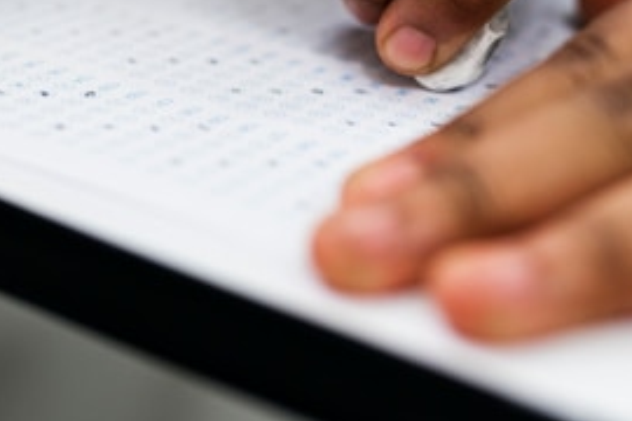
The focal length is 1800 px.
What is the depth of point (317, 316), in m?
0.205
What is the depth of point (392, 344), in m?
0.201
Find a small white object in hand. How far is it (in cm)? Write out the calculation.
Location: (469, 59)
Edge pixels: (429, 90), (506, 22)
Size in the image = √((506 - 429)² + (90 - 22)²) = 103 px
Real size ≈ 1.6 cm
Distance = focal length × real size / size in the image = 1800 × 1.6 / 103 = 28.0 cm
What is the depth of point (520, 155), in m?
0.218
